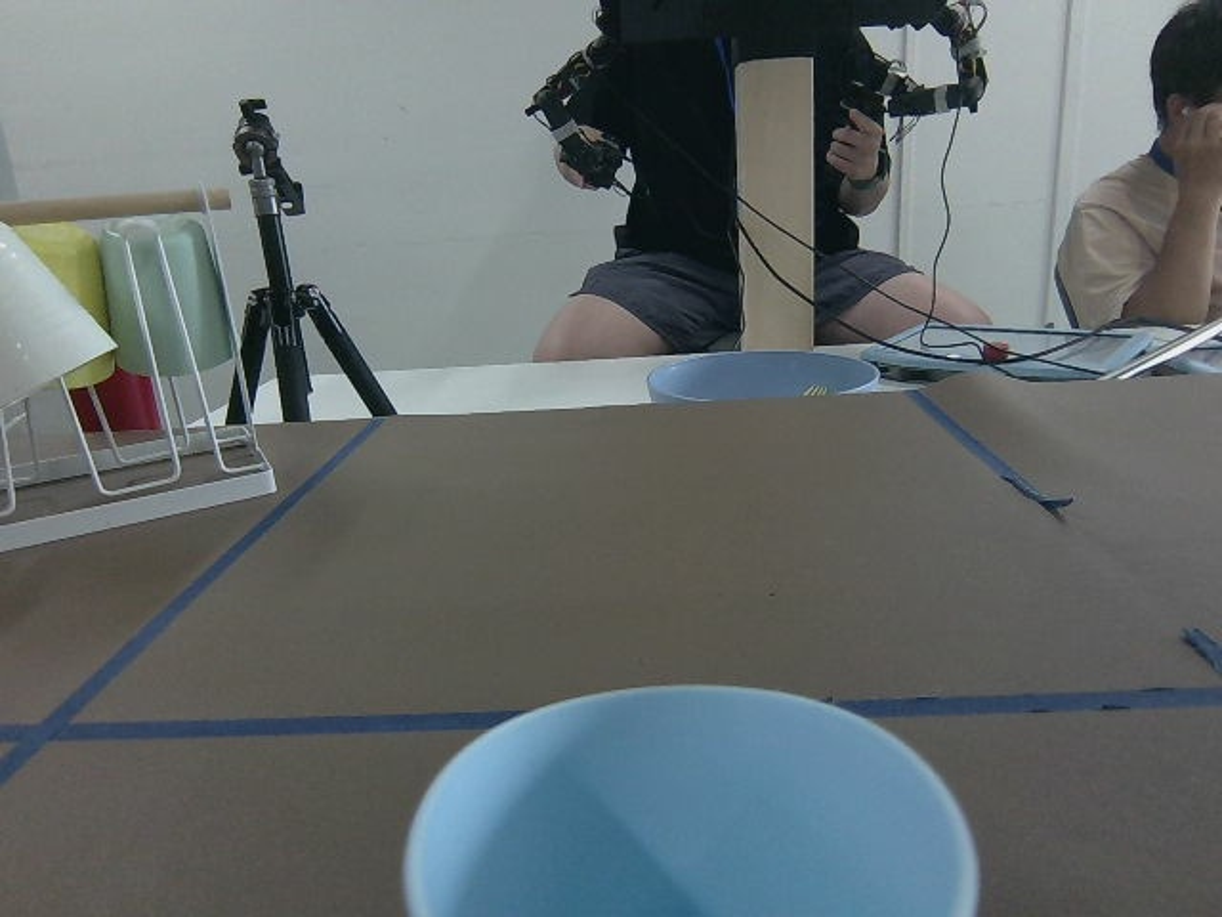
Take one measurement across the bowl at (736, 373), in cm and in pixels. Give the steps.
Actual span ~ 19.5 cm
Edges: (647, 380), (874, 368)
Span in pixels = sqrt((874 - 647)**2 + (380 - 368)**2) = 227 px
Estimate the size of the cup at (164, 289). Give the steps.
Actual span ~ 9.1 cm
Edges: (155, 218), (177, 375)
Span in pixels = sqrt((177 - 155)**2 + (375 - 218)**2) = 159 px
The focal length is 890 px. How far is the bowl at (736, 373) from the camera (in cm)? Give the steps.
Depth = focal length * actual span / span in pixels = 890 * 19.5 / 227 = 76.5 cm
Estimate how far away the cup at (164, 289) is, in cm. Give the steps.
Depth = focal length * actual span / span in pixels = 890 * 9.1 / 159 = 50.9 cm
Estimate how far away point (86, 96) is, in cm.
237.8
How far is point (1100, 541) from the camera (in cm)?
39.5
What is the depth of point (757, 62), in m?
1.14
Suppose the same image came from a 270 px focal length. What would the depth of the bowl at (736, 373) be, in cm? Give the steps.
Depth = focal length * actual span / span in pixels = 270 * 19.5 / 227 = 23.2 cm
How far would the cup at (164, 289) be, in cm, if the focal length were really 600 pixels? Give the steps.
Depth = focal length * actual span / span in pixels = 600 * 9.1 / 159 = 34.3 cm
